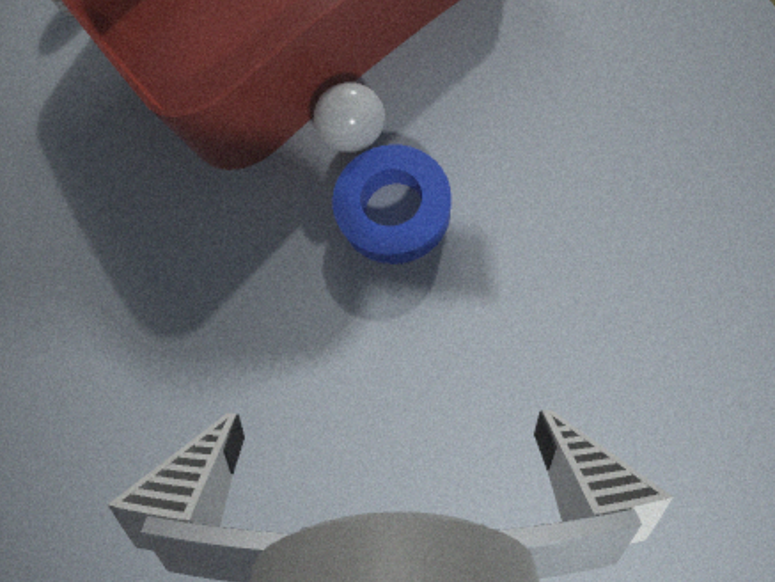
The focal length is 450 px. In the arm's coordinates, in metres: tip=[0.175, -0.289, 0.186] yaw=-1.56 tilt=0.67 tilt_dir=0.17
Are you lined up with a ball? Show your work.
Ball: pixel (348, 117)
Where the gripper would land if lowered straight down: (411, 410)
Offset right in the picture: about -0.025 m
Offset up in the picture: about 0.145 m
Picture right, in the arm's axes = (cos(yaw), sin(yaw)) = (cos(-1.56), sin(-1.56)) = (0.011, -1.000)
Picture up, in the arm's axes = (-sin(yaw), cos(yaw)) = (1.000, 0.011)
Move = offset right * picture right + offset up * picture up = -0.025 * (0.011, -1.000) + 0.145 * (1.000, 0.011) = (0.145, 0.027) m
Goal = tip + move = (0.175, -0.289) + (0.145, 0.027) = (0.320, -0.262) m
Length of the move = sqrt(0.145^2 + 0.027^2) = 0.147 m
Lined up (within 0.02 m)? 0.147 >= 0.02, so no
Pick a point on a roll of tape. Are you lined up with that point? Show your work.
Roll of tape: pixel (383, 174)
Where the gripper would land if lowered straight down: (411, 410)
Offset right in the picture: about -0.011 m
Offset up in the picture: about 0.122 m
Picture right, in the arm's axes = (cos(yaw), sin(yaw)) = (cos(-1.56), sin(-1.56)) = (0.011, -1.000)
Picture up, in the arm's axes = (-sin(yaw), cos(yaw)) = (1.000, 0.011)
Move = offset right * picture right + offset up * picture up = -0.011 * (0.011, -1.000) + 0.122 * (1.000, 0.011) = (0.122, 0.012) m
Goal = tip + move = (0.175, -0.289) + (0.122, 0.012) = (0.297, -0.277) m
Length of the move = sqrt(0.122^2 + 0.012^2) = 0.123 m
Lined up (within 0.02 m)? 0.123 >= 0.02, so no
